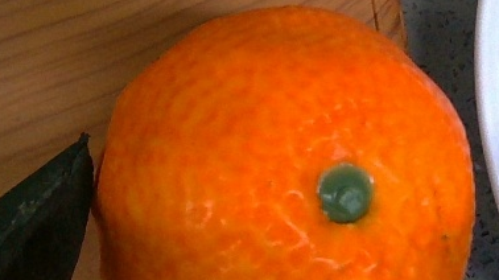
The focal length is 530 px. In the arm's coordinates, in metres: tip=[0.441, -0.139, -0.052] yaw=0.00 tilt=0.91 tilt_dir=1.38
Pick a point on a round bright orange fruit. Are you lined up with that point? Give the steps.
Round bright orange fruit: pixel (288, 193)
Going straight down, the gripper lands at: (313, 164)
Offset right in the image ≈ -0.012 m
Offset up in the image ≈ -0.009 m
Image right, in the arm's axes = (cos(yaw), sin(yaw)) = (cos(0.00), sin(0.00)) = (1.000, 0.000)
Image up, in the arm's axes = (-sin(yaw), cos(yaw)) = (0.000, 1.000)
Move = offset right × image right + offset up × image up = -0.012 × (1.000, 0.000) + (-0.009) × (0.000, 1.000) = (-0.012, -0.009) m
Target = tip + move = (0.441, -0.139) + (-0.012, -0.009) = (0.429, -0.148) m
Distance to move = √((-0.012)² + (-0.009)²) = 0.015 m
Lined up (within 0.02 m)? 0.015 < 0.02, so yes
